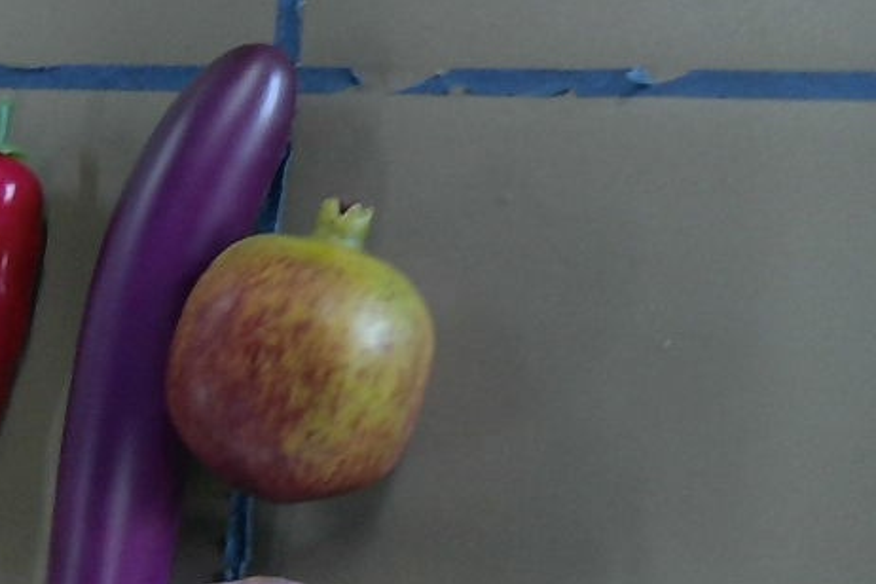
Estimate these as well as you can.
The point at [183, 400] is 3 inches above the table.
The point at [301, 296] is 3 inches above the table.
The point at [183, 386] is 3 inches above the table.
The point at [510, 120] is 0 inches above the table.
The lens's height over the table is 11 inches.
